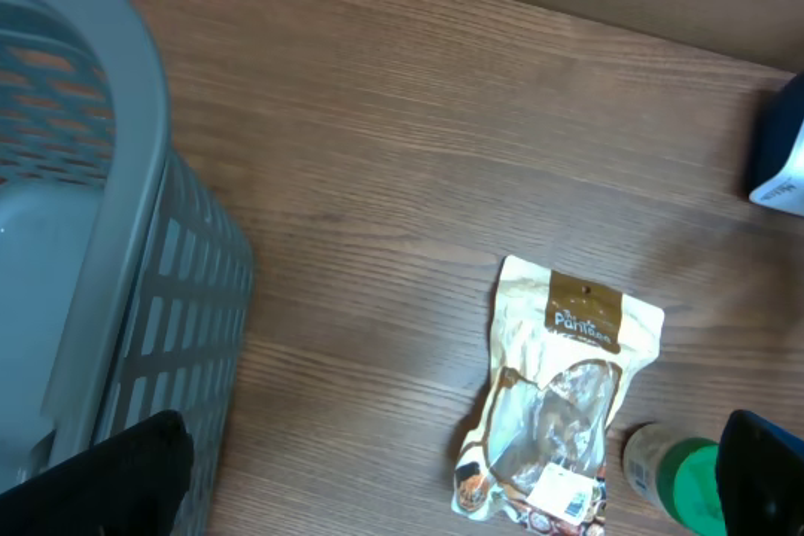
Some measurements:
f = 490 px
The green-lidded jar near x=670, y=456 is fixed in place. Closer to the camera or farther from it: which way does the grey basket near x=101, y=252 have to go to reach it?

farther

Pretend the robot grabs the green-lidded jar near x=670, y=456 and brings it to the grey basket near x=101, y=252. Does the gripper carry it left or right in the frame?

left

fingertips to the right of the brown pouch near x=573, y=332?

No.

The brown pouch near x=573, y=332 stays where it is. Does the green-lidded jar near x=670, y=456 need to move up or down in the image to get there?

up

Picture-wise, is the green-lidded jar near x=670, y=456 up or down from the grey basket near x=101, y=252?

down

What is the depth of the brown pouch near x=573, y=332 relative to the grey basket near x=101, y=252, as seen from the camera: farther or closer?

farther

